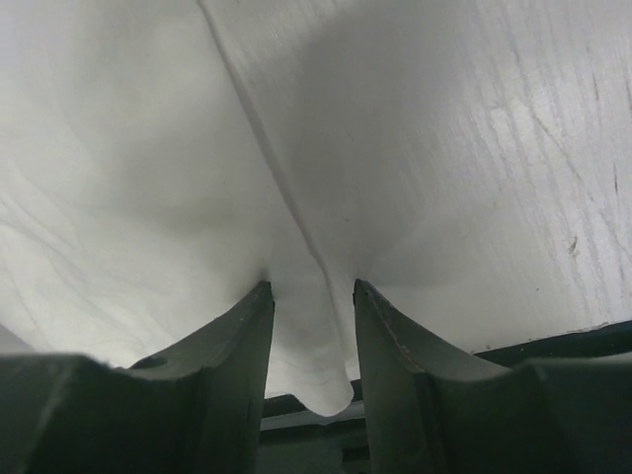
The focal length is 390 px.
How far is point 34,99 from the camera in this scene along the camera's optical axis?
12.9 centimetres

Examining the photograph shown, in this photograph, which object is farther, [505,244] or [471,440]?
[505,244]

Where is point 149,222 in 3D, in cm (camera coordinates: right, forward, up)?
(-6.4, 14.7, 0.8)

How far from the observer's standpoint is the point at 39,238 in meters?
0.16

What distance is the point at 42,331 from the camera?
208 mm

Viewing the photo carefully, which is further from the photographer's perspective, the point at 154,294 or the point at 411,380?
the point at 154,294

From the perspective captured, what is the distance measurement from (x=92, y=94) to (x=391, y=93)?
9.6 centimetres

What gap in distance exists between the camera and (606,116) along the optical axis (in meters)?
0.11

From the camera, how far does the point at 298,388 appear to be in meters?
0.19

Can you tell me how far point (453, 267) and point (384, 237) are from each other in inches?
1.11

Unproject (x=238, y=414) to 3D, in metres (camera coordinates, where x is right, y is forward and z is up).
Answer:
(-0.017, 0.081, -0.037)

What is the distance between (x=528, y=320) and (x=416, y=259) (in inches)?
2.05

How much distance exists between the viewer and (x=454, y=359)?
0.07 metres

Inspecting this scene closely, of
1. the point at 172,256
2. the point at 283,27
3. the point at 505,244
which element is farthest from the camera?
the point at 172,256

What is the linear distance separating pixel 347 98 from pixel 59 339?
7.82 inches

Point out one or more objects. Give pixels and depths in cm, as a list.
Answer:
- shirt [147,147]: 13.1 cm

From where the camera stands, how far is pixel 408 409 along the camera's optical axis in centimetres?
6.2

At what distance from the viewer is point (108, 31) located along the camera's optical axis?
113 mm
